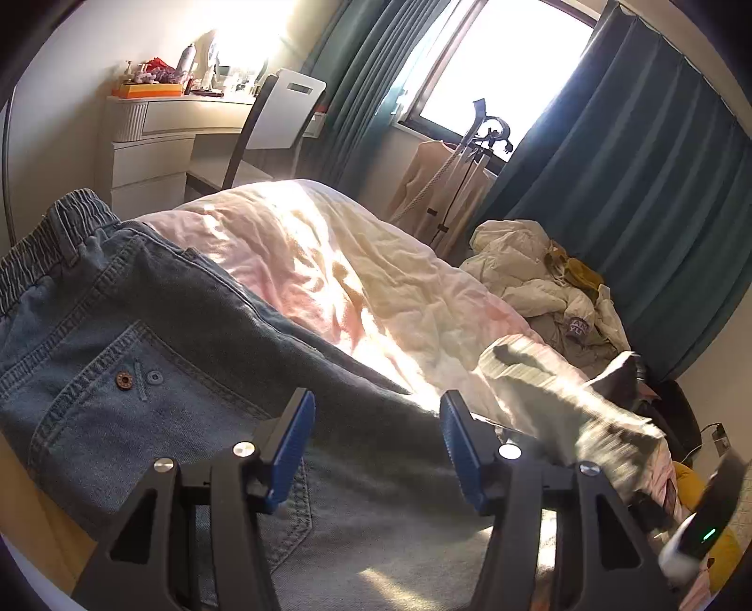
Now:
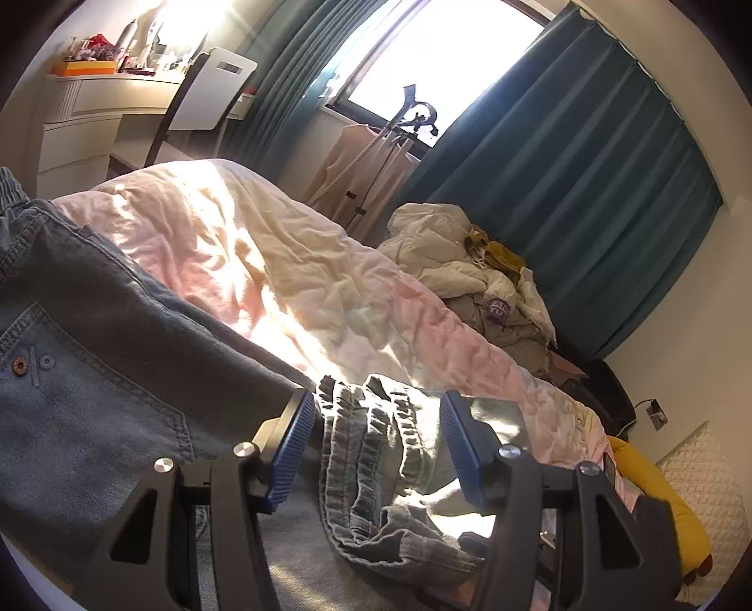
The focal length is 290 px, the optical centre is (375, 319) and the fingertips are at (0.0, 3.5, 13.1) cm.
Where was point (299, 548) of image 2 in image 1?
[393, 553]
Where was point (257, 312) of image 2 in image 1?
[357, 333]
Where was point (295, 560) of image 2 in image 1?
[388, 563]
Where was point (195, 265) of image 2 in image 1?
[295, 286]
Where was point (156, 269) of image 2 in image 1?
[257, 289]
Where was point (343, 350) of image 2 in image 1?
[439, 372]
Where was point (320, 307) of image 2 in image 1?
[416, 329]
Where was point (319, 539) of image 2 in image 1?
[411, 545]
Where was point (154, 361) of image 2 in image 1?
[267, 380]
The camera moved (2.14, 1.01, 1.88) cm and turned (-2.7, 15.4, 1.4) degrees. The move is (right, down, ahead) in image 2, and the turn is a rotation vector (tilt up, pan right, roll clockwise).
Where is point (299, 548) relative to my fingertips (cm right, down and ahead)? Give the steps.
In image 1: (393, 553)
Lens distortion: too large to triangulate
Depth by eye: about 13.9 cm
Right of the camera: about -5.0 cm
Down from the camera: about 14.9 cm
Offset = (right, down, depth) - fingertips = (-5.0, 14.9, 13.9) - (0.0, 3.5, 13.1) = (-5.0, 11.4, 0.8) cm
Between the fingers? no
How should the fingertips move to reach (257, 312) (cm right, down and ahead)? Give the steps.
In image 1: (357, 333)
Lens distortion: too large to triangulate
Depth by eye: about 30.2 cm
Right of the camera: about -13.2 cm
Down from the camera: about -0.8 cm
Offset = (right, down, depth) - fingertips = (-13.2, -0.8, 30.2) - (0.0, 3.5, 13.1) = (-13.2, -4.3, 17.1) cm
Between the fingers? no
